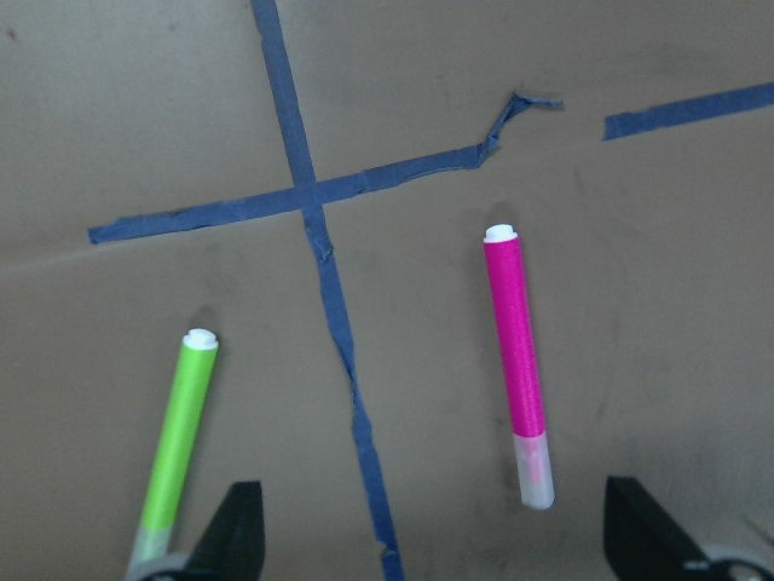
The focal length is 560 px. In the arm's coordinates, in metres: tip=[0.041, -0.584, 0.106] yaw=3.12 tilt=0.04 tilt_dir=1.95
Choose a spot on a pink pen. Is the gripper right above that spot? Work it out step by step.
Pink pen: pixel (501, 242)
Where the gripper would land: (412, 384)
Error right in the picture ≈ 0.039 m
Error up in the picture ≈ 0.068 m
Picture right, in the arm's axes = (cos(yaw), sin(yaw)) = (cos(3.12), sin(3.12)) = (-1.000, 0.022)
Picture up, in the arm's axes = (-sin(yaw), cos(yaw)) = (-0.022, -1.000)
Move = error right × picture right + error up × picture up = 0.039 × (-1.000, 0.022) + 0.068 × (-0.022, -1.000) = (-0.040, -0.067) m
New position = tip + move = (0.041, -0.584) + (-0.040, -0.067) = (0.001, -0.651) m
Length of the move = √((-0.040)² + (-0.067)²) = 0.078 m
Lined up (within 0.02 m)? 0.078 ≥ 0.02, so no
